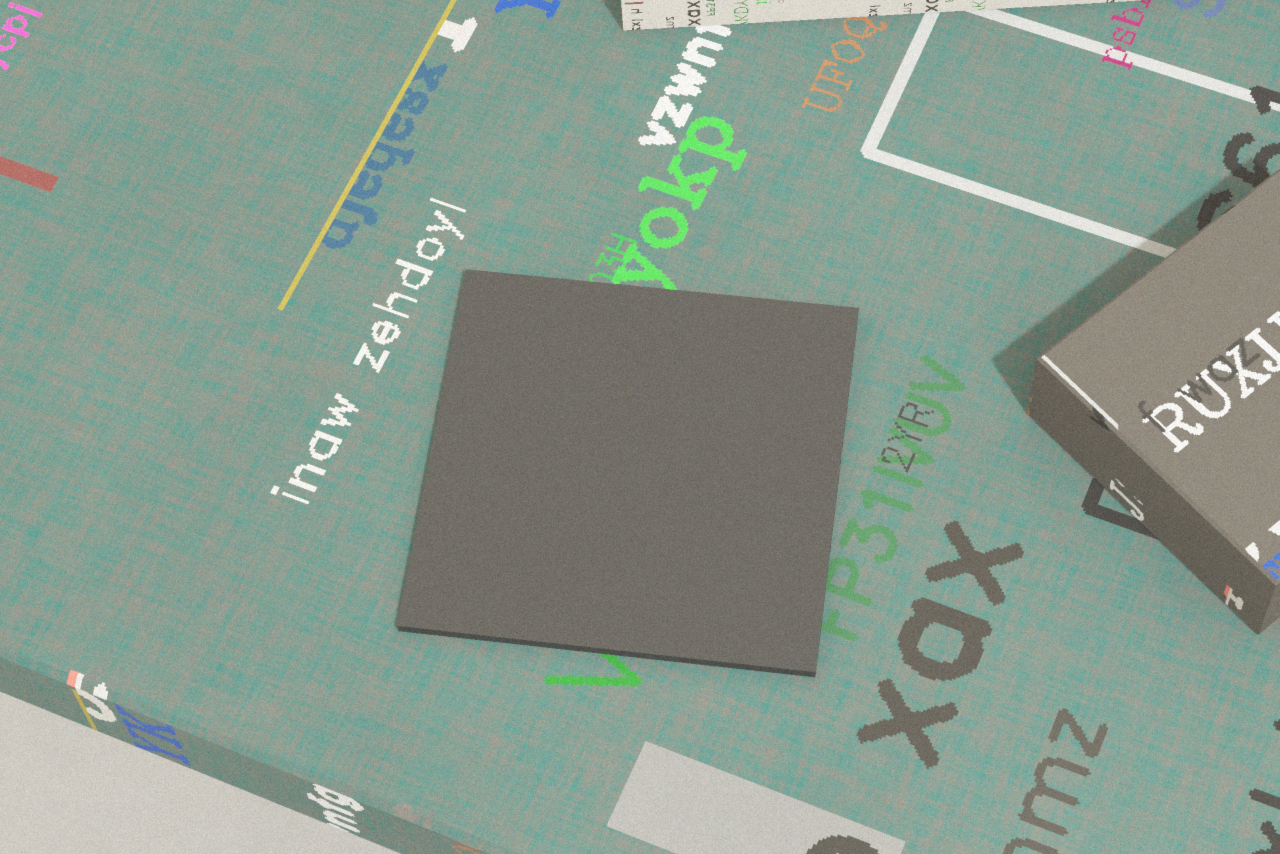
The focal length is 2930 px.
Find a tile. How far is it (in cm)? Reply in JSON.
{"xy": [634, 473], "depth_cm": 68.0}
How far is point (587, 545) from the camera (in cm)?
67.1
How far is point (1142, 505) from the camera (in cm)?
66.5
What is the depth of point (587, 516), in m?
0.675
